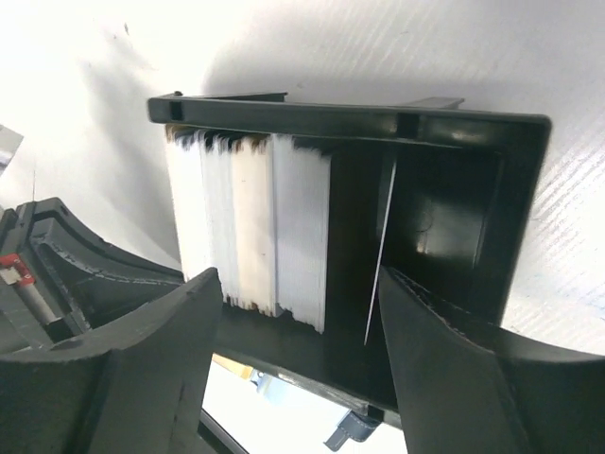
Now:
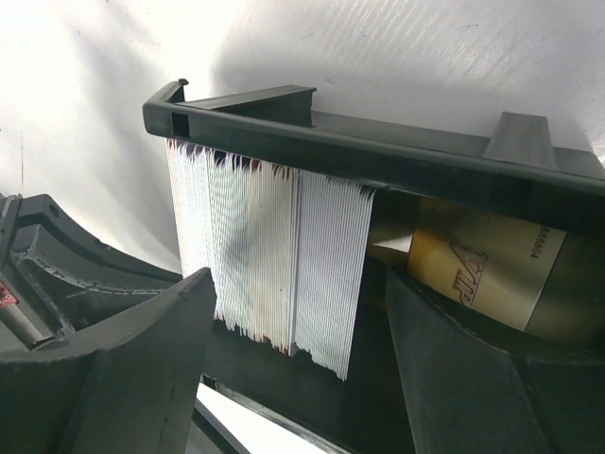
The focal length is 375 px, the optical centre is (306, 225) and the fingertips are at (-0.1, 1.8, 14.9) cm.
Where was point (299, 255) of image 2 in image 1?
[276, 221]
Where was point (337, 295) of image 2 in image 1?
[310, 254]
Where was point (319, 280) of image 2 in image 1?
[295, 242]
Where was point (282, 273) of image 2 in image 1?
[264, 239]
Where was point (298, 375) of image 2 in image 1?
[283, 334]
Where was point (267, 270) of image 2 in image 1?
[250, 238]
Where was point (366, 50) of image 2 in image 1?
[325, 58]
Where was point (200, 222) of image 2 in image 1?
[195, 204]
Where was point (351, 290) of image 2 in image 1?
[320, 249]
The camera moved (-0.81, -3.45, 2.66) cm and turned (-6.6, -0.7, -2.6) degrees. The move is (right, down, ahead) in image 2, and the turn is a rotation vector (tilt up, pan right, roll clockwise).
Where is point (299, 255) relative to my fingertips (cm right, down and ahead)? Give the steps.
Match in image 1: (276, 221)
Lens distortion: small
With the camera's turn undone = (276, 221) rotated by (6.6, 0.7, 2.6) degrees = (282, 176)
Shift in y = 176 - 255 = -79 px
Pixels from centre = 176 - 225 = -49 px
Depth = (focal length · move down - pixels from centre · move ahead) / shift = (375 · (-3.45) - (-49) · 2.66) / (-79) = (-1293.75 - (-130.34)) / (-79) = -1163.41 / (-79) = 14.7 cm
Right of the camera = (x - centre x) · depth / focal length = (299 - 306) · 14.7 / 375 = -0.3 cm
Down from the camera = (y - centre y) · depth / focal length = (255 - 225) · 14.7 / 375 = 1.2 cm
Offset = (right, down, depth) - fingertips = (-0.3, 1.2, 14.7) - (-0.1, 1.8, 14.9) = (-0.2, -0.6, -0.2) cm
Between the fingers? yes
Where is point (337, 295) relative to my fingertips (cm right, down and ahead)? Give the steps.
Match in image 1: (310, 254)
Lens distortion: small
With the camera's turn undone = (310, 254) rotated by (6.6, 0.7, 2.6) degrees = (314, 211)
Shift in y = 211 - 295 = -84 px
Pixels from centre = 211 - 225 = -14 px
Depth = (focal length · move down - pixels from centre · move ahead) / shift = (375 · (-3.45) - (-14) · 2.66) / (-84) = (-1293.75 - (-37.24)) / (-84) = -1256.51 / (-84) = 15.0 cm
Right of the camera = (x - centre x) · depth / focal length = (337 - 306) · 15.0 / 375 = 1.2 cm
Down from the camera = (y - centre y) · depth / focal length = (295 - 225) · 15.0 / 375 = 2.8 cm
Offset = (right, down, depth) - fingertips = (1.2, 2.8, 15.0) - (-0.1, 1.8, 14.9) = (1.3, 1.0, 0.1) cm
Between the fingers? yes
